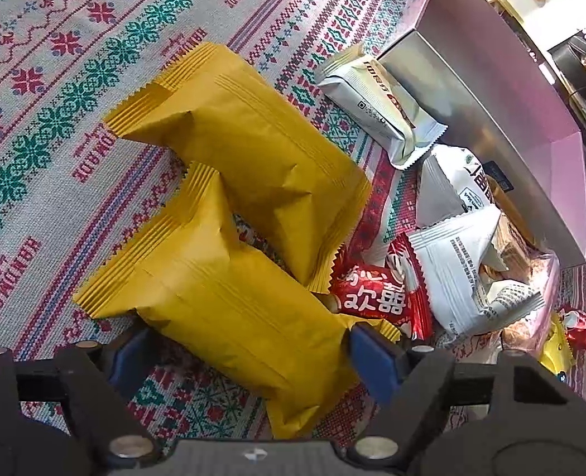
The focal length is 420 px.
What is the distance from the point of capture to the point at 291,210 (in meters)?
0.16

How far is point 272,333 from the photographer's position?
0.13 m

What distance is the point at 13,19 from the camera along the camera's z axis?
0.14 meters

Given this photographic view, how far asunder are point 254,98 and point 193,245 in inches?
2.48

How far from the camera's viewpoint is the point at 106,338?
141 mm

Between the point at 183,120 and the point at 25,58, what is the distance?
0.09 meters

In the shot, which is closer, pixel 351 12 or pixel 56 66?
pixel 56 66

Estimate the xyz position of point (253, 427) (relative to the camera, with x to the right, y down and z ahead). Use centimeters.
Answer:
(-1.5, 8.0, 16.3)

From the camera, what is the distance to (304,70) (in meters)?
0.23

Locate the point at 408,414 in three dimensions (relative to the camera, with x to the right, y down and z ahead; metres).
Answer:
(0.023, 0.034, 0.073)

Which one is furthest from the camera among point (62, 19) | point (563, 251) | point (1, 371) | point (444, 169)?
point (563, 251)

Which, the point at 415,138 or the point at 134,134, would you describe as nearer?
the point at 134,134

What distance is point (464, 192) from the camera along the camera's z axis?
0.22 meters

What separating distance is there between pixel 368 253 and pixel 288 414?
0.343 feet

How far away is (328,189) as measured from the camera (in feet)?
0.55

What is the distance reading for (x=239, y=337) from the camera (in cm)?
12.9

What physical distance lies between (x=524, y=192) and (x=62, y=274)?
0.29m

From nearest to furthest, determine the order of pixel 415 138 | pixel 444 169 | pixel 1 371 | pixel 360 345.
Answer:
pixel 1 371, pixel 360 345, pixel 444 169, pixel 415 138

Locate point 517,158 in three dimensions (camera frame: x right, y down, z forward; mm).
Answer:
(155, -53, 253)

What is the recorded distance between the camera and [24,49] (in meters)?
0.14

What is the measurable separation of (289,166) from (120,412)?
11.0cm

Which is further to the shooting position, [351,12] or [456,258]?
[351,12]

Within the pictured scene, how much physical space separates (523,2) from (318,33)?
3.369ft
